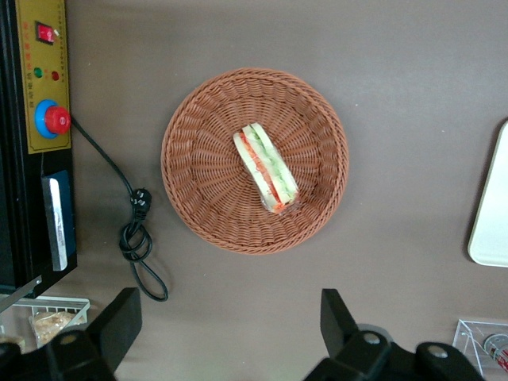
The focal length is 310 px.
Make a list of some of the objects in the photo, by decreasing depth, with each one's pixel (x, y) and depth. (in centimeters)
1. white plastic basket: [80, 307], 59.6 cm
2. plastic wrapped bread: [45, 325], 58.4 cm
3. black power cable: [136, 244], 57.9 cm
4. brown wicker basket: [206, 182], 53.5 cm
5. black yellow control box: [37, 235], 46.7 cm
6. wrapped sandwich: [278, 189], 42.5 cm

